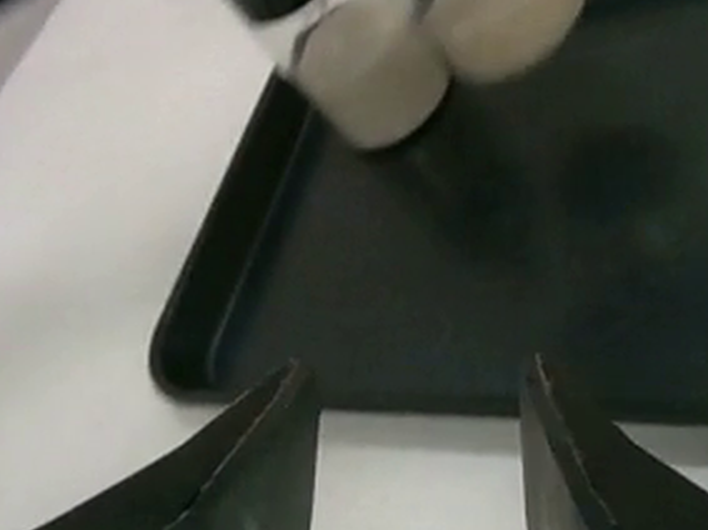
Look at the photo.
Quick one: the point at column 399, row 81 nearer the lens than the point at column 366, row 461?

no

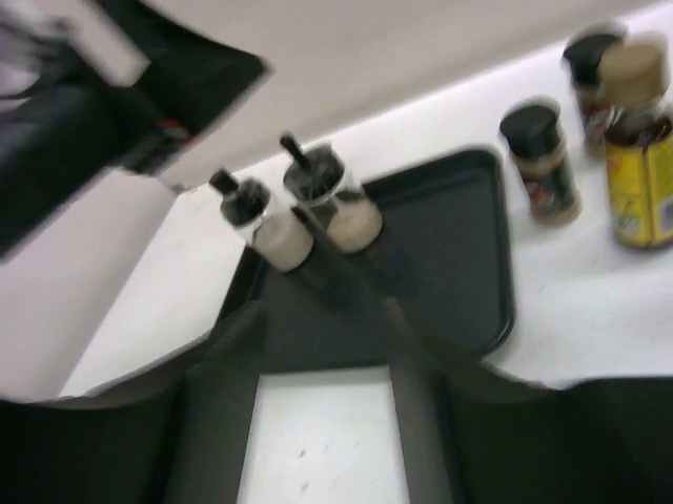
Quick one: the point at column 260, row 203 nearer the lens than the point at column 538, row 200?

no

